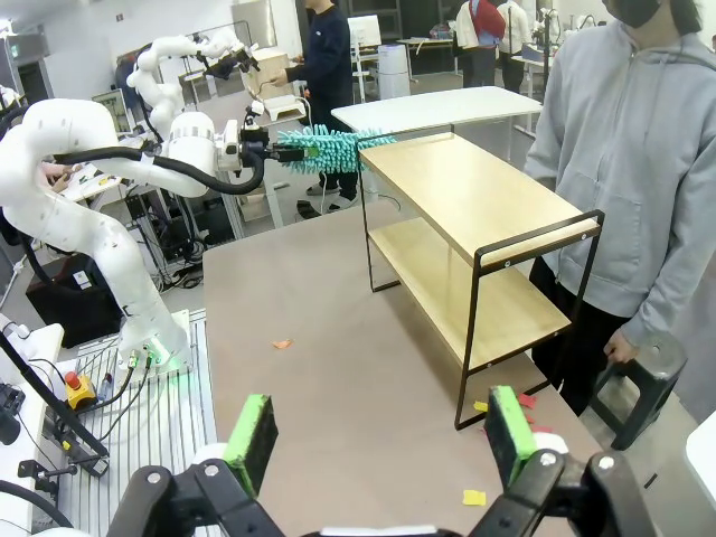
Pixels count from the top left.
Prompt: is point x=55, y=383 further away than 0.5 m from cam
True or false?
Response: True

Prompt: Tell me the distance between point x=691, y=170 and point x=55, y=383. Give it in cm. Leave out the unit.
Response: 153.7

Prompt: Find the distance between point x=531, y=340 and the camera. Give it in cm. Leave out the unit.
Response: 56.1

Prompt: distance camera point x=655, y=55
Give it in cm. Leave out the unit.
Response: 49.3

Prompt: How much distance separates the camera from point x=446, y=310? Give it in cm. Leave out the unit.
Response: 63.7

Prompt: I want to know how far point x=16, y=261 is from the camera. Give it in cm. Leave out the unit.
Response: 307.0

